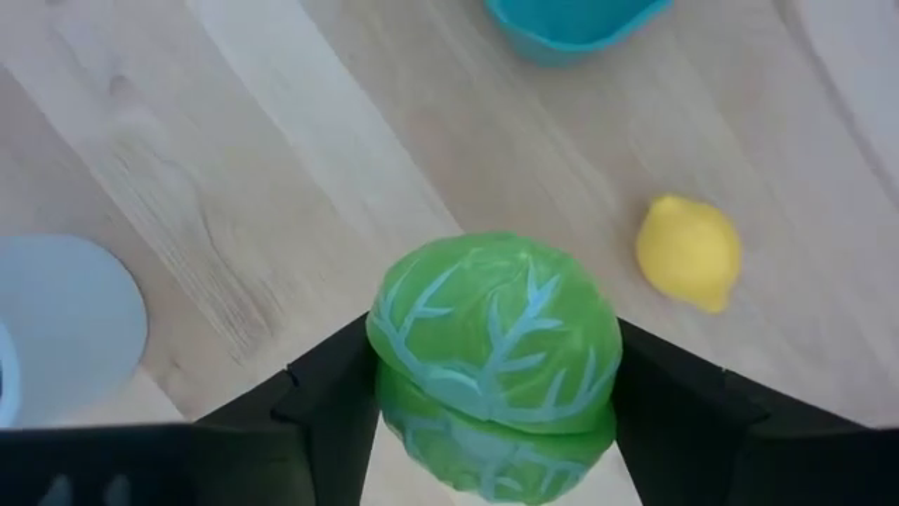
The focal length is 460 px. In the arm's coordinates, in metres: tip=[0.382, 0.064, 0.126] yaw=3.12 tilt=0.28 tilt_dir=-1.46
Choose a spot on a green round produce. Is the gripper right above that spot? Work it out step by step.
Green round produce: pixel (492, 325)
Spot straight below the gripper: (495, 337)
Error right in the image ≈ -0.002 m
Error up in the image ≈ 0.010 m
Image right, in the arm's axes = (cos(yaw), sin(yaw)) = (cos(3.12), sin(3.12)) = (-1.000, 0.022)
Image up, in the arm's axes = (-sin(yaw), cos(yaw)) = (-0.022, -1.000)
Move = error right × image right + error up × image up = -0.002 × (-1.000, 0.022) + 0.010 × (-0.022, -1.000) = (0.002, -0.010) m
Target = tip + move = (0.382, 0.064) + (0.002, -0.010) = (0.384, 0.054) m
Distance to move = √(0.002² + (-0.010)²) = 0.010 m
Lined up (within 0.02 m)? 0.010 < 0.02, so yes
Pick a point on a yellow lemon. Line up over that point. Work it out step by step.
Yellow lemon: pixel (688, 239)
Spot straight below the gripper: (495, 337)
Error right in the image ≈ 0.090 m
Error up in the image ≈ 0.020 m
Image right, in the arm's axes = (cos(yaw), sin(yaw)) = (cos(3.12), sin(3.12)) = (-1.000, 0.022)
Image up, in the arm's axes = (-sin(yaw), cos(yaw)) = (-0.022, -1.000)
Move = error right × image right + error up × image up = 0.090 × (-1.000, 0.022) + 0.020 × (-0.022, -1.000) = (-0.090, -0.018) m
Target = tip + move = (0.382, 0.064) + (-0.090, -0.018) = (0.292, 0.046) m
Distance to move = √((-0.090)² + (-0.018)²) = 0.092 m
Lined up already (within 0.02 m)? 0.092 ≥ 0.02, so no
